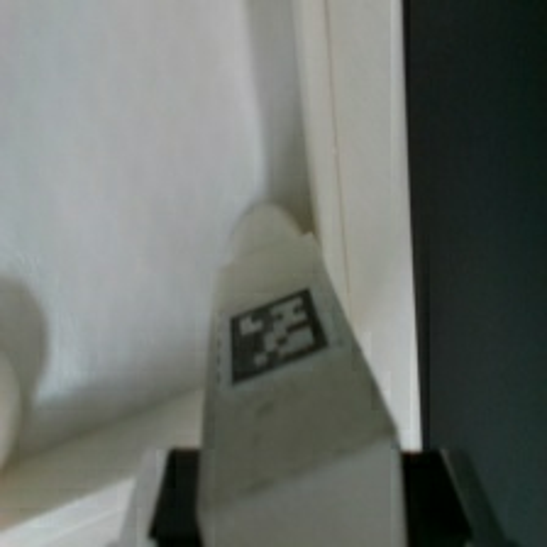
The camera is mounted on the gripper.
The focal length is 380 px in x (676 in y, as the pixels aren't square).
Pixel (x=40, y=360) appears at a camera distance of 14.8 cm.
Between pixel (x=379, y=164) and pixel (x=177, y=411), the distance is 8.9 cm.
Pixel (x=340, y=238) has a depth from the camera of 12.0 cm.
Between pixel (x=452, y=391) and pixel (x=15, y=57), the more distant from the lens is pixel (x=452, y=391).
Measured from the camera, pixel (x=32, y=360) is 14.8 cm away.
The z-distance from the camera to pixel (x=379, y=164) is 11.7 cm.
